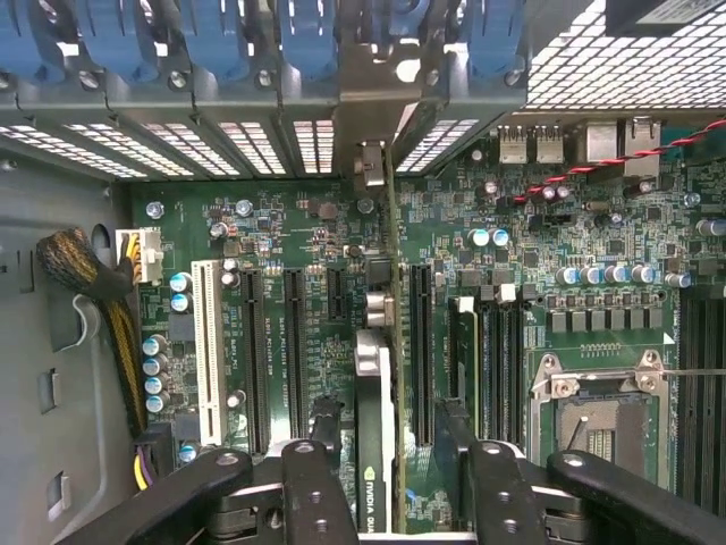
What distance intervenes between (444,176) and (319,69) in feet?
0.426

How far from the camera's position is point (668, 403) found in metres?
0.236

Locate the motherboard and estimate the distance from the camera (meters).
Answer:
[284,228], 0.217 meters

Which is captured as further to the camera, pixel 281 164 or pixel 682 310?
pixel 682 310

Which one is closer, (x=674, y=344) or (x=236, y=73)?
(x=236, y=73)

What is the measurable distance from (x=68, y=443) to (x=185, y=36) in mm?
154

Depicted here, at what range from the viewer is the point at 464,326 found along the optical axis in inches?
8.15

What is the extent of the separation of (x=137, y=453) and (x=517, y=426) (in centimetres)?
18.2

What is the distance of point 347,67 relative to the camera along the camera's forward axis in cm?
10.7

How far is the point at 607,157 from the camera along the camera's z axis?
0.655 ft

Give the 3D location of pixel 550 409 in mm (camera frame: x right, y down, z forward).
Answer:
(98, 68, 230)

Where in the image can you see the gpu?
(374, 501)

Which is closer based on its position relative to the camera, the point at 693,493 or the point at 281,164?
the point at 281,164

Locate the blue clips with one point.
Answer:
(305,34)

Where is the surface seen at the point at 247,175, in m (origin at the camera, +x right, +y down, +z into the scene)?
(-0.052, -0.047, 0.203)

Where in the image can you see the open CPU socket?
(597, 414)

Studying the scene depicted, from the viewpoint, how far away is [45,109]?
0.348 feet

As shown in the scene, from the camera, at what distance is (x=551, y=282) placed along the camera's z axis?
0.228 m

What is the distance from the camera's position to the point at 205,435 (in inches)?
8.11

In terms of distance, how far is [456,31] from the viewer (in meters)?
0.106

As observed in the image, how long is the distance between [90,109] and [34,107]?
12 millimetres
